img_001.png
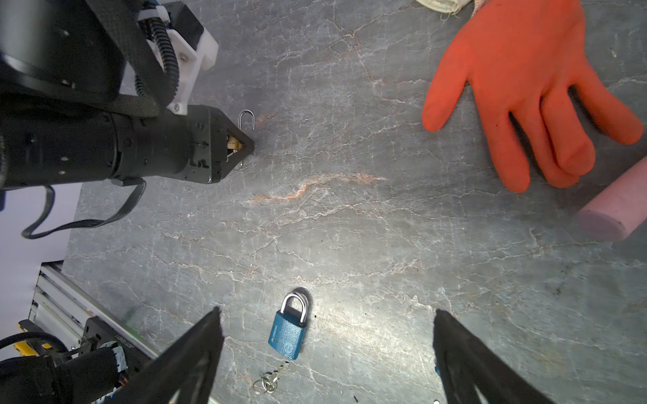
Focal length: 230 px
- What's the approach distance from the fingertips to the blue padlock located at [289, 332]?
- about 9.6 centimeters
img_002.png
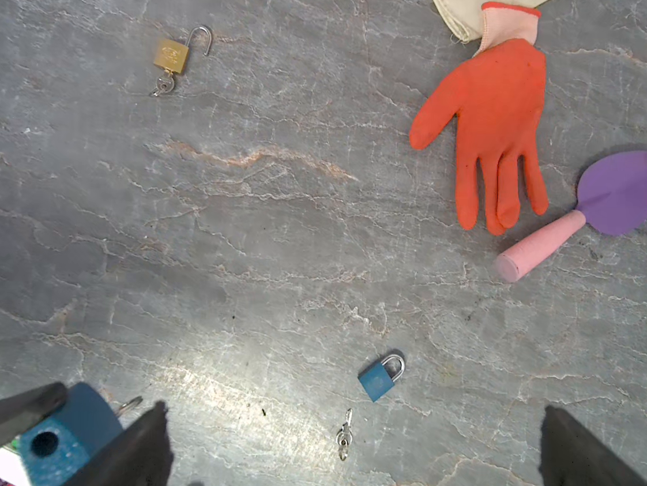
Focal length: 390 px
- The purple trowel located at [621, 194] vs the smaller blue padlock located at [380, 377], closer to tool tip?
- the smaller blue padlock
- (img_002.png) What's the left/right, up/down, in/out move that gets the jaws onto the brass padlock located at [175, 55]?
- left 15.6 centimeters; up 4.6 centimeters; forward 31.0 centimeters
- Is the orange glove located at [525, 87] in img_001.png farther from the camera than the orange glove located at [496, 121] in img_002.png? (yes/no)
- no
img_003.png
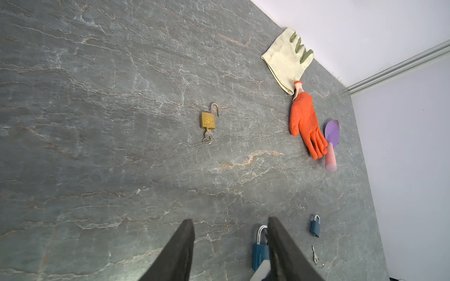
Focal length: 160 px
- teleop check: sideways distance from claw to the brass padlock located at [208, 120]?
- left 3.0 centimeters
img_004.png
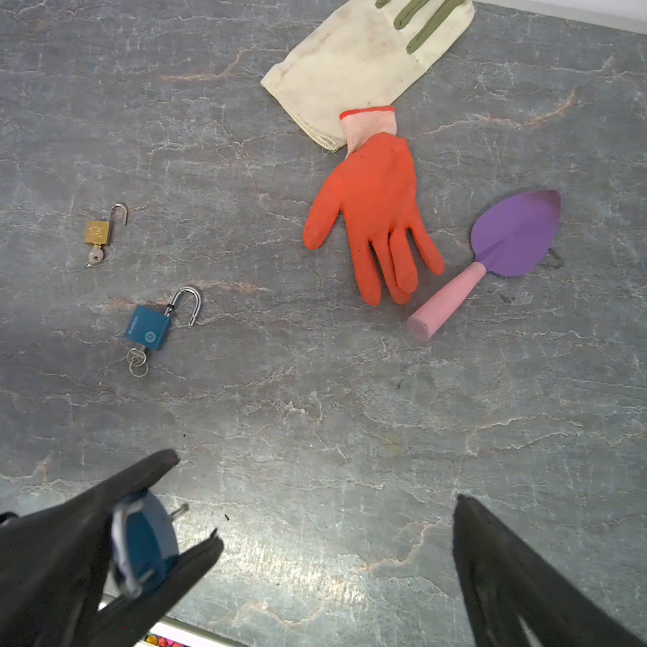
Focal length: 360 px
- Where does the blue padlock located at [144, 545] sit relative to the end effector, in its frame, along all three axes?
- left 3.9 centimeters; down 1.9 centimeters; forward 0.5 centimeters
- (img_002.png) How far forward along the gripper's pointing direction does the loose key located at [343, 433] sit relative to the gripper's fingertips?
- about 16.4 centimeters
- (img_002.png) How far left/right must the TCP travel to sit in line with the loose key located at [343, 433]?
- left 0.7 centimeters
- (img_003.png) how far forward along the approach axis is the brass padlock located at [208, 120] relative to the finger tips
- about 18.9 centimeters
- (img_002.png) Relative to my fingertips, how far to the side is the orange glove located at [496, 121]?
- right 13.7 centimeters
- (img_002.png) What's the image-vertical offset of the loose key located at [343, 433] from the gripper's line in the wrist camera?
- down 23.6 centimeters
